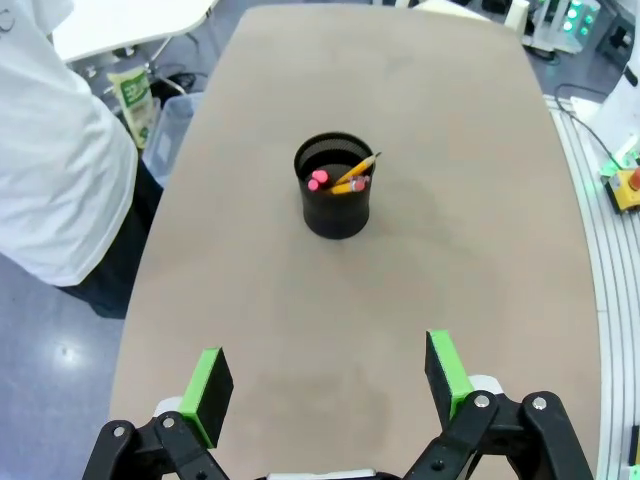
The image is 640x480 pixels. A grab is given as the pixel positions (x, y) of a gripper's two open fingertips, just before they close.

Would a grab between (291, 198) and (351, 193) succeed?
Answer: No

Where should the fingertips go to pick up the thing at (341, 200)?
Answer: [[333, 167], [371, 207]]

